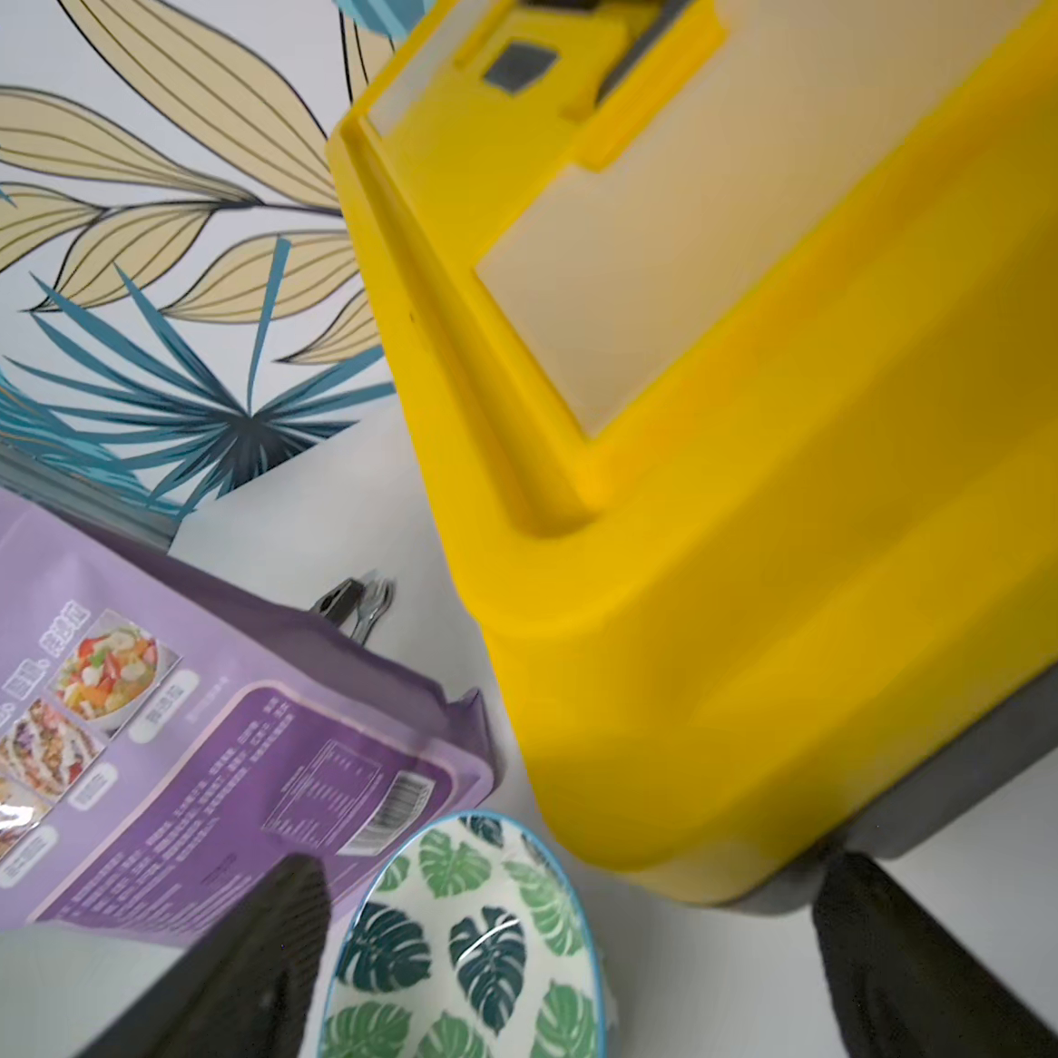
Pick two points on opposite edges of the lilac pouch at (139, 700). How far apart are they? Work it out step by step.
Physical span ≈ 15.7 cm
Edge pixels: (45, 920), (196, 570)
Span in the image = √((196 - 45)² + (920 - 570)²) = 381 px
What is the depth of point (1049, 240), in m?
0.058
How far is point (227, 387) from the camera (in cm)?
59.5
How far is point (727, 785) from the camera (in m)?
0.083
